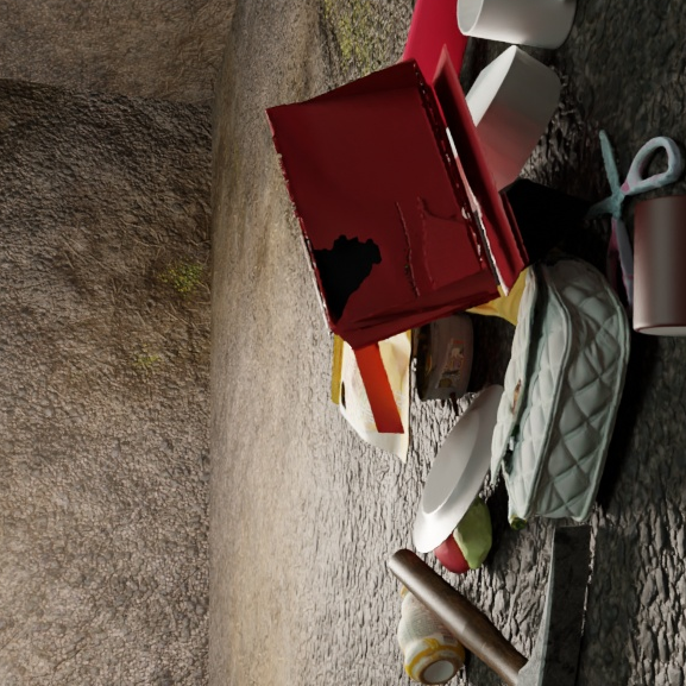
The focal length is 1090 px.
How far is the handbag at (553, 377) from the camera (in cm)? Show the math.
Edges: (580, 259), (522, 523)
True size ≈ 21.8 cm
Apparent size = √((580 − 522)² + (523 − 259)²) = 270 px
Depth = focal length × true size / apparent size = 1090 × 21.8 / 270 = 88.0 cm
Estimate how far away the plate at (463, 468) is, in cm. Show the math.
Edges: (498, 384), (421, 552)
True size ≈ 18.2 cm
Apparent size = √((498 − 421)² + (552 − 384)²) = 185 px
Depth = focal length × true size / apparent size = 1090 × 18.2 / 185 = 107.2 cm
